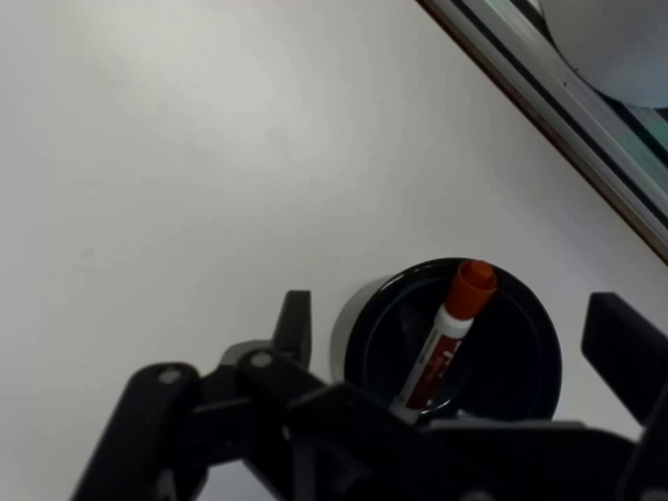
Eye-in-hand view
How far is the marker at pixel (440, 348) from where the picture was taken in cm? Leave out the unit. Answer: 24.7
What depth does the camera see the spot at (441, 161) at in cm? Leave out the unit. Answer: 33.6
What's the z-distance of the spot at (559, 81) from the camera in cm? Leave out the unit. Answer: 31.3
